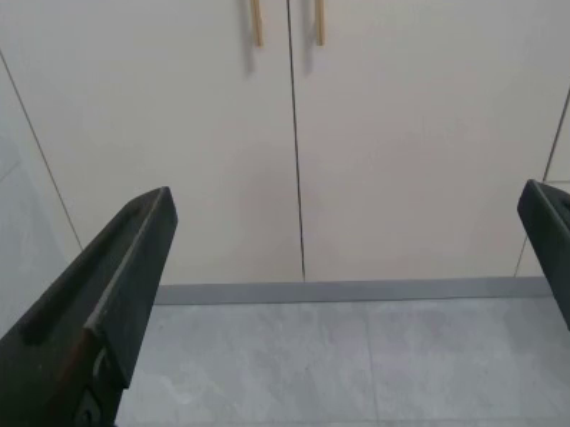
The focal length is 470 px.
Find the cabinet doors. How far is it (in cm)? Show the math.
Location: (287, 101)
Edges: (32, 124), (292, 109)
Apparent size = √((292 − 32)² + (124 − 109)²) = 260 px
True size ≈ 39.9 cm
Distance from the camera = focal length × true size / apparent size = 470 × 39.9 / 260 = 72.1 cm
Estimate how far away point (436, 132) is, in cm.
72.6
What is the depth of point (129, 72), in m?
0.67
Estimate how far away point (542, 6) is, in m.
0.61
